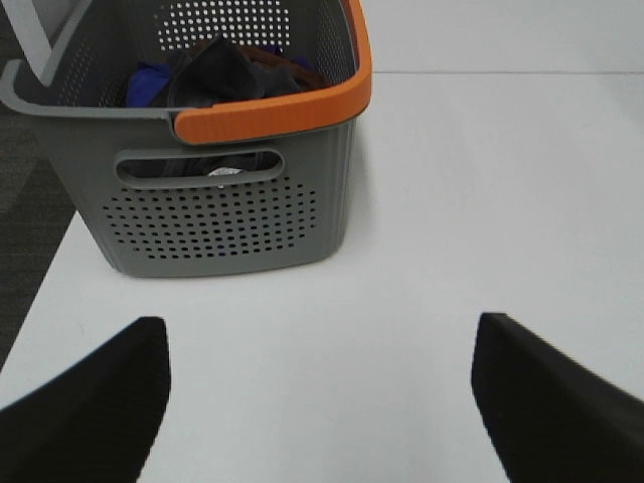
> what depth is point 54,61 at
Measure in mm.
435 millimetres
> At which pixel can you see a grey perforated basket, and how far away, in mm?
232,211, 404 millimetres
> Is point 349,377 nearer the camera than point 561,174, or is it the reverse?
point 349,377
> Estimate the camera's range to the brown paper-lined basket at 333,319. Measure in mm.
no brown paper-lined basket visible
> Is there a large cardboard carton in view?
nope
